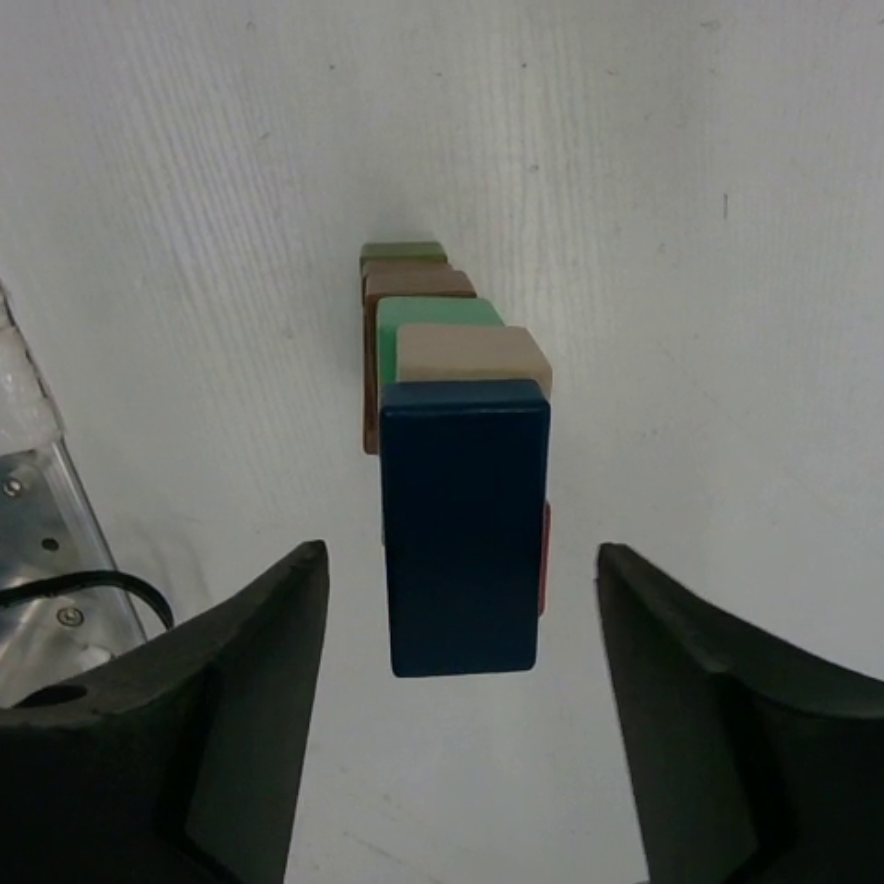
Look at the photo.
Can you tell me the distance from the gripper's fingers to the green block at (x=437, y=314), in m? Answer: 0.056 meters
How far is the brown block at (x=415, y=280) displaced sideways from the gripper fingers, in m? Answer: 0.017 meters left
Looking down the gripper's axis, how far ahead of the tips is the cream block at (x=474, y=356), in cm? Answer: 2.6 centimeters
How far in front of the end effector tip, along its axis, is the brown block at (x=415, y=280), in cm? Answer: 9.1 centimeters
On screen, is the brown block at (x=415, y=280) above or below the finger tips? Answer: Above
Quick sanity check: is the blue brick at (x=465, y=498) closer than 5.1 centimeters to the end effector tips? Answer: Yes
